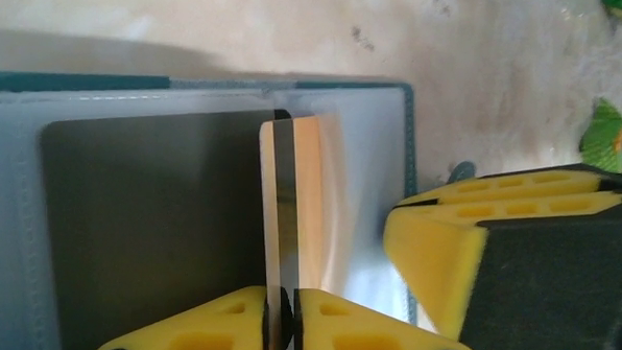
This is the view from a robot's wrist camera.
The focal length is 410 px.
If a pointer landed on the tan-gold credit card at (309, 186) when it was meant for the black card at (152, 217), which direction would correct it, left or right? Answer: Left.
If this photo were flipped vertically, which side of the tan-gold credit card at (309, 186) would the black card at (152, 217) appear on, right or left? Answer: Left.
